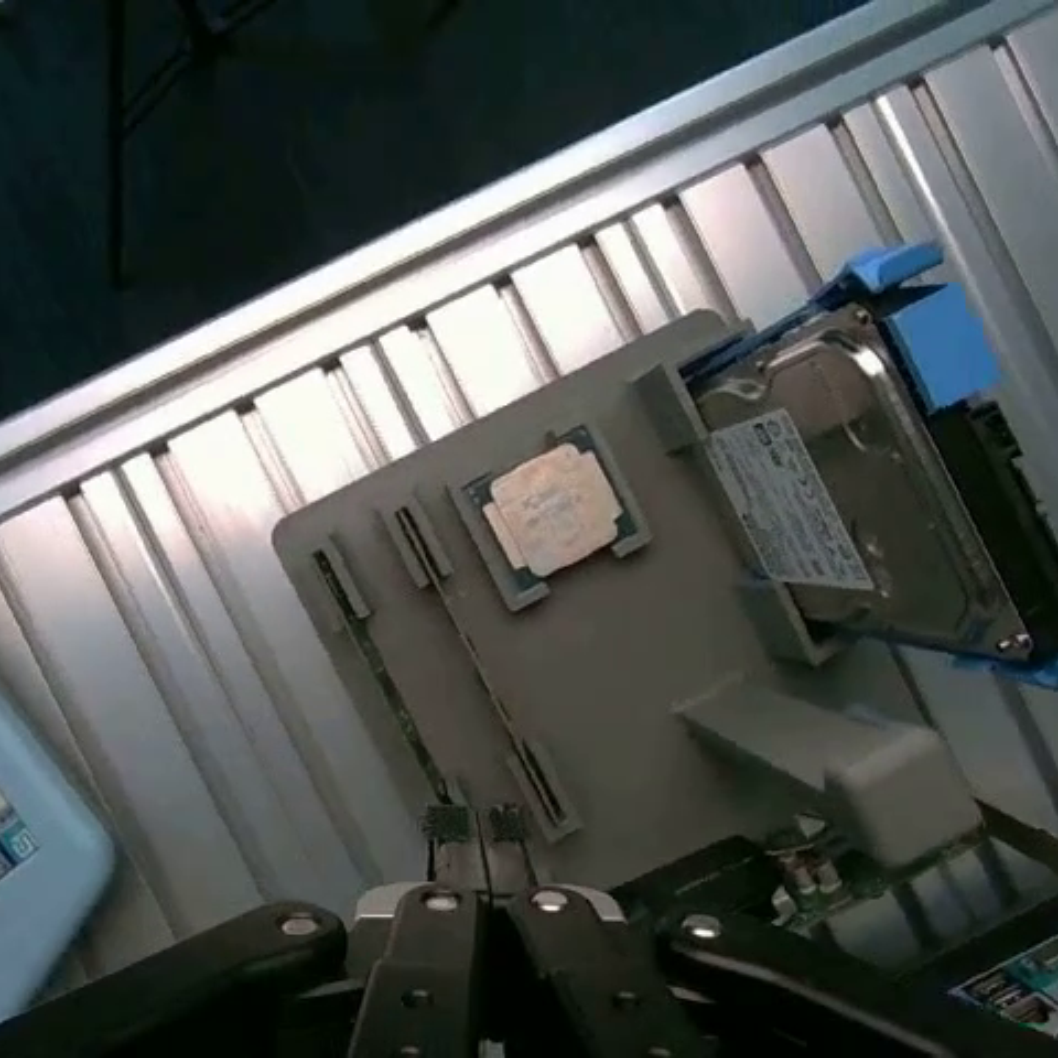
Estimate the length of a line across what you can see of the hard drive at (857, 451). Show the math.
Physical size ≈ 10.0 cm
Edge pixels: (798, 327), (954, 651)
Apparent size = √((954 - 798)² + (651 - 327)²) = 360 px
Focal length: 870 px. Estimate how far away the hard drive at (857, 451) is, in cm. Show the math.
Depth = focal length · physical size / apparent size = 870 · 10.0 / 360 = 24.2 cm
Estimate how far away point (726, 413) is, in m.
0.302
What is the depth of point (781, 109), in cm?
36.9
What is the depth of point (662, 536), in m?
0.356
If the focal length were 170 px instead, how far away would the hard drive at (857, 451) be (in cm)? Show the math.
Depth = focal length · physical size / apparent size = 170 · 10.0 / 360 = 4.7 cm
